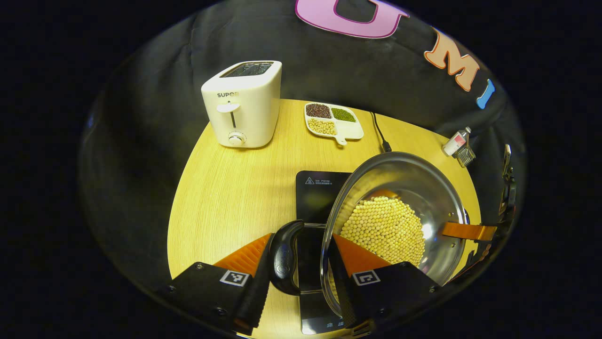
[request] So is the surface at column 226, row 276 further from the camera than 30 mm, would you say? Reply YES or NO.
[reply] YES.
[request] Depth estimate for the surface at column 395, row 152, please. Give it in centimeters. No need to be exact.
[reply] 17 cm.
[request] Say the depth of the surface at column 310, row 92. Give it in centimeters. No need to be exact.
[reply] 41 cm.
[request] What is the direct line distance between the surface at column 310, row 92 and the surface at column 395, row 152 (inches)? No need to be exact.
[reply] 14 in.
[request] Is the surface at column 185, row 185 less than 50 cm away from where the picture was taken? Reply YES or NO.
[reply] YES.
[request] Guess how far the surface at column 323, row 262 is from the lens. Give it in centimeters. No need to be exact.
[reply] 10 cm.
